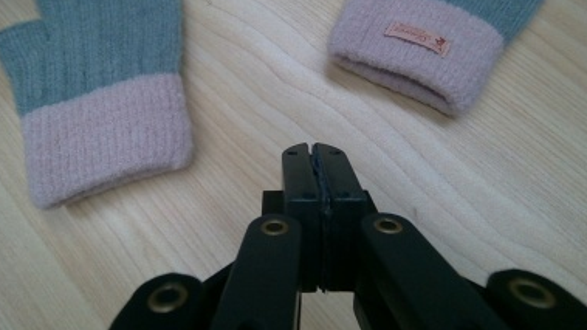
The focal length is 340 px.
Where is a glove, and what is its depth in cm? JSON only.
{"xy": [90, 58], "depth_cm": 18.4}
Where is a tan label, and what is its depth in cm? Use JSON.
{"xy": [403, 31], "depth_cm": 17.2}
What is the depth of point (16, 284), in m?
0.161
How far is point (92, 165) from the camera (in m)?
0.161
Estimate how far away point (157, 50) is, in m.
0.188
